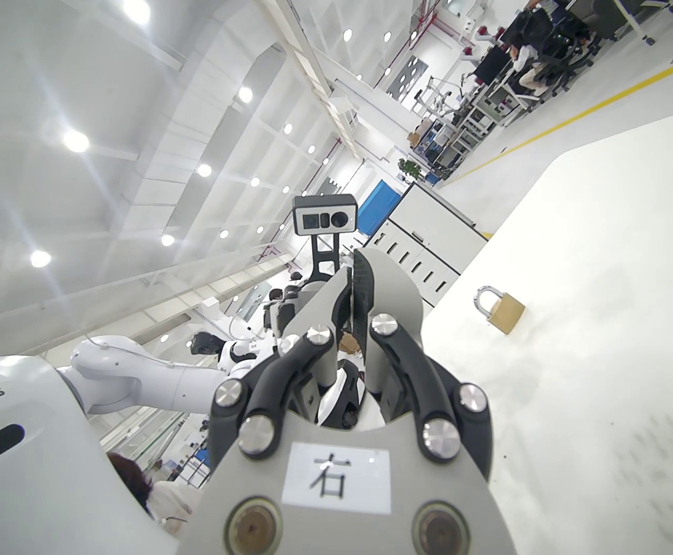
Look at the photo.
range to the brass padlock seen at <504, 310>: 0.32 metres
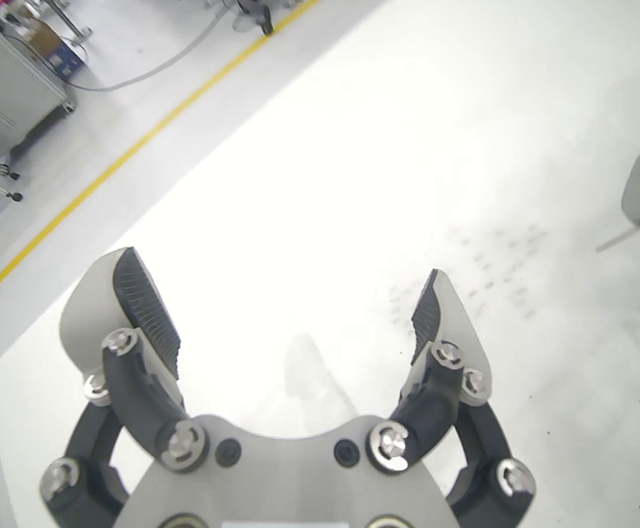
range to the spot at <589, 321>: 0.21 metres
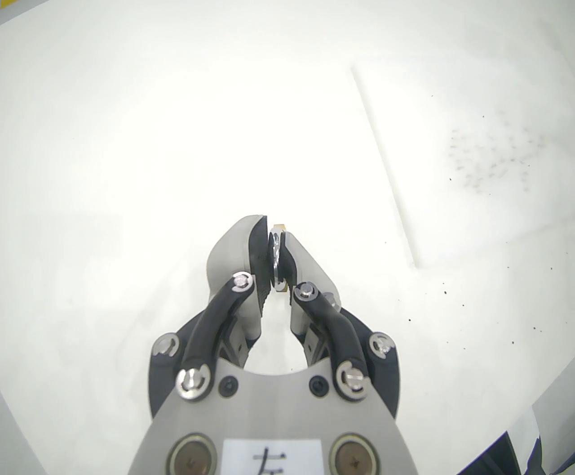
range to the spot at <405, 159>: 0.19 metres
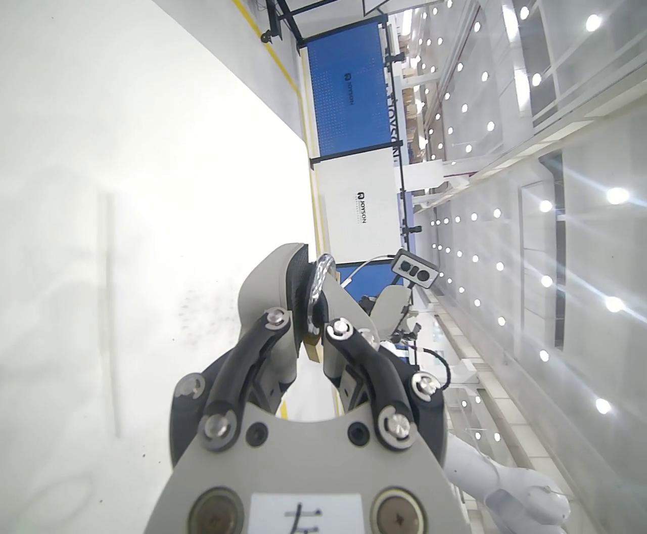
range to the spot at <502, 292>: 5.05 metres
